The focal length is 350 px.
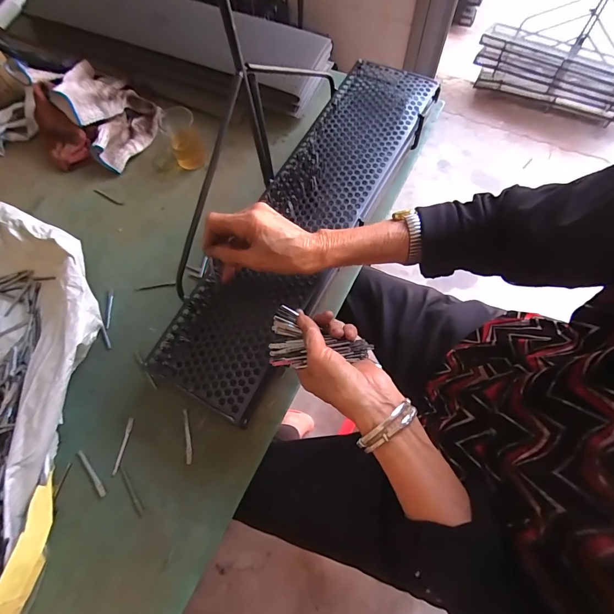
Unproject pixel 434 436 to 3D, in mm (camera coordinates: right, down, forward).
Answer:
(149, 151, 407)

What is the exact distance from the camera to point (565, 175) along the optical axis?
139.2cm

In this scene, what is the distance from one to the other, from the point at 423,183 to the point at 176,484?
1311 mm

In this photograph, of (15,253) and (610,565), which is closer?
(610,565)

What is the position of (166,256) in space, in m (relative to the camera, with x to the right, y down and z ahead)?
(-0.219, -0.079, 0.541)

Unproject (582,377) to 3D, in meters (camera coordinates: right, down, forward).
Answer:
(0.194, 0.050, 0.244)

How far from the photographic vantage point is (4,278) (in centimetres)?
54.2

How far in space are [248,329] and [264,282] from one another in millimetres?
67

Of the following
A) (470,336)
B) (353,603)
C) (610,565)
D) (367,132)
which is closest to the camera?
(610,565)

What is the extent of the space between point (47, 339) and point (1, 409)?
0.105 m

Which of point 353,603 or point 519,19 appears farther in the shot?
point 519,19

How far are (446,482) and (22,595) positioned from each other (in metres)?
0.463

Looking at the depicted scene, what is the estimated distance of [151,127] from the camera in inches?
25.72

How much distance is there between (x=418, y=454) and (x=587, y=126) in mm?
1658

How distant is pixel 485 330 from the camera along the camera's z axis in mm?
455

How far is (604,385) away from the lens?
225 mm

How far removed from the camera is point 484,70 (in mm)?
1405

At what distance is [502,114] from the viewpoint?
142.3cm

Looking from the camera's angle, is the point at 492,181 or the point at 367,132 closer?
the point at 367,132

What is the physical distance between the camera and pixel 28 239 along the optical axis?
1.689 ft

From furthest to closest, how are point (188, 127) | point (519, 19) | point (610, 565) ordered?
point (519, 19) → point (188, 127) → point (610, 565)

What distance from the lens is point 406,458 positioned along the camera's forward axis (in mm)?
290

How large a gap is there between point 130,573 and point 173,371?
23.2 cm
